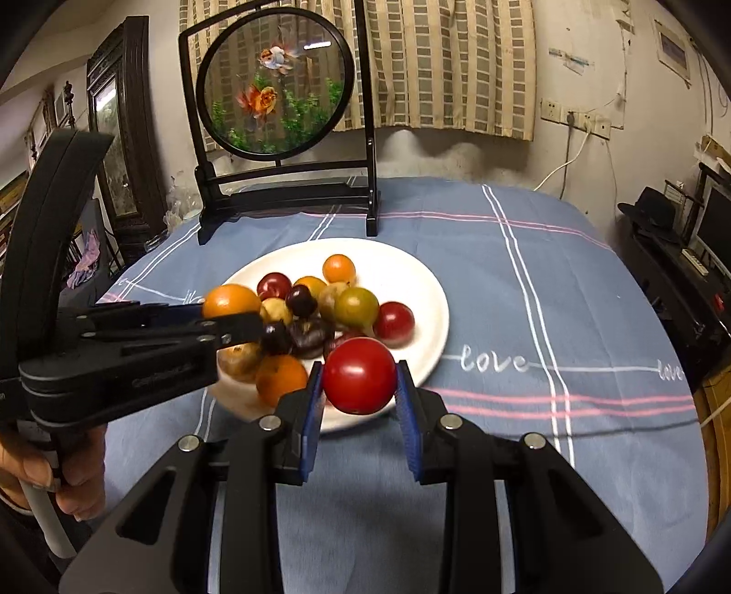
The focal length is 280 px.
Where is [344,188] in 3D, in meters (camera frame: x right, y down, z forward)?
(-0.031, -0.195, 0.470)

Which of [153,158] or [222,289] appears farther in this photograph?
[153,158]

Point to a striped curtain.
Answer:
[457, 64]

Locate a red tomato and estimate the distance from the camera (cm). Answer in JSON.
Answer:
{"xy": [360, 376], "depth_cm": 10.3}

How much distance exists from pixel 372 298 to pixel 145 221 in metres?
1.60

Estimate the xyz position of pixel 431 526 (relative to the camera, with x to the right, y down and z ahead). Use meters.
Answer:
(0.046, 0.153, 0.138)

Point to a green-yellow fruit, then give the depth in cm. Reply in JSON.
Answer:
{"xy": [357, 307], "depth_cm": 22.6}

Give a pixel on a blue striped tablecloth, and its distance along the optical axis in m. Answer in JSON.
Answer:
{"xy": [526, 283], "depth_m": 0.300}

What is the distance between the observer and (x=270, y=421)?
0.246 ft

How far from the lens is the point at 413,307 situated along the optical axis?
288mm

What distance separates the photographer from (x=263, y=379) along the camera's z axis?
0.20 meters

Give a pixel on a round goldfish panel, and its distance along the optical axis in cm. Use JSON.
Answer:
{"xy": [274, 82], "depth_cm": 35.2}

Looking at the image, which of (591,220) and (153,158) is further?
(153,158)

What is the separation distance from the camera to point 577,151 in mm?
743

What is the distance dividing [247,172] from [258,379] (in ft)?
1.38

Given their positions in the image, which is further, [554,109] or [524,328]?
[554,109]

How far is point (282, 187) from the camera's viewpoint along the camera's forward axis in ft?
1.60

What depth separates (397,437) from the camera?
194 mm

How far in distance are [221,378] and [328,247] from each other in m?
0.21

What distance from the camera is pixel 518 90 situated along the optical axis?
61.8cm

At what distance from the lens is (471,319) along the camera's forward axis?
0.27 m

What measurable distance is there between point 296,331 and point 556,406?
24.1 cm
